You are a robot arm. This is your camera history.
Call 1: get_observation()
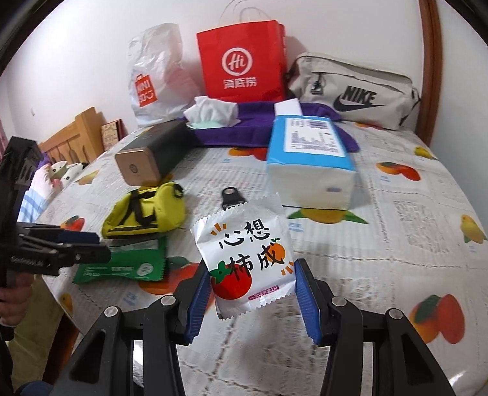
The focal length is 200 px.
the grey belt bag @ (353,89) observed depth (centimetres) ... 38.7
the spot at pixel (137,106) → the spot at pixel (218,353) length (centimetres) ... 68.2
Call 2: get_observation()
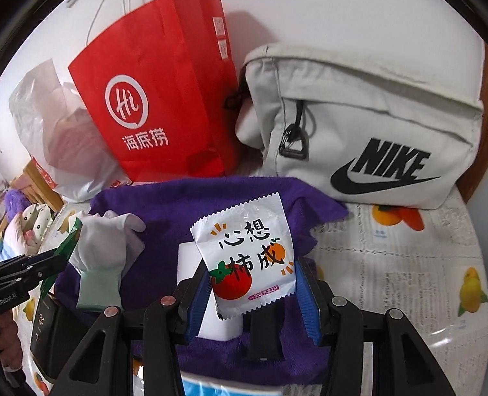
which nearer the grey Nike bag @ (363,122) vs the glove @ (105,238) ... grey Nike bag
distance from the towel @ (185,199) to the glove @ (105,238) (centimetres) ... 12.2
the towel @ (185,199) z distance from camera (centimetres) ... 26.4
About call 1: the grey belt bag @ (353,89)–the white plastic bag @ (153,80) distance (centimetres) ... 53.4
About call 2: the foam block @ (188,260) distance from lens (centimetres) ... 15.3
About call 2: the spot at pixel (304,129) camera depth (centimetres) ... 19.0
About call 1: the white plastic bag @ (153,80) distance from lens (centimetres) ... 45.4
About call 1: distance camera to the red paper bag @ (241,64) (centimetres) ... 45.0
